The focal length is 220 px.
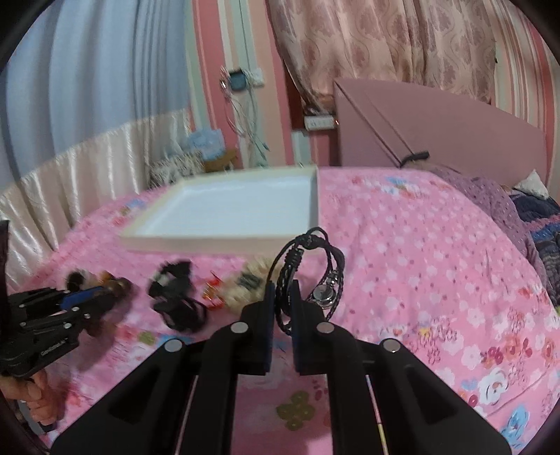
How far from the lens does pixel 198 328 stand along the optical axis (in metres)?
0.181

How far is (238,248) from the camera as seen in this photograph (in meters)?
0.262

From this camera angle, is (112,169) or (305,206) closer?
(305,206)

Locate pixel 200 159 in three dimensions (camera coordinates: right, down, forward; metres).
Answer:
(-0.336, -0.293, 0.827)

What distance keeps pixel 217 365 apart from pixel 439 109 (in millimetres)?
1300

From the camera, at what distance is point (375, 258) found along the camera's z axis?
23.1 cm

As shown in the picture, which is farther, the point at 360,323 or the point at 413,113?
the point at 413,113

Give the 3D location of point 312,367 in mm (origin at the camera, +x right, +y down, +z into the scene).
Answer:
(10, 45, 60)

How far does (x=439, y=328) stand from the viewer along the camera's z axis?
14.2 centimetres

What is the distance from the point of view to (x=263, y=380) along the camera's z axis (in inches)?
5.41

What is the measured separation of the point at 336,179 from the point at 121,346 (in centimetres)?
45.1

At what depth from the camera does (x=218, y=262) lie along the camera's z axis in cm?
26.8

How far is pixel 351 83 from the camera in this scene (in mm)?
804

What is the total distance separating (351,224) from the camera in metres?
0.289

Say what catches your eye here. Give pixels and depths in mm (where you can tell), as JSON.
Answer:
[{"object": "pink headboard", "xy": [455, 130]}, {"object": "pink flowered bedspread", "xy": [420, 263], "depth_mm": 211}, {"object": "black braided cord bracelet", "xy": [308, 270]}]

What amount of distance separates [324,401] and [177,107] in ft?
4.338

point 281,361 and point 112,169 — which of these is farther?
point 112,169
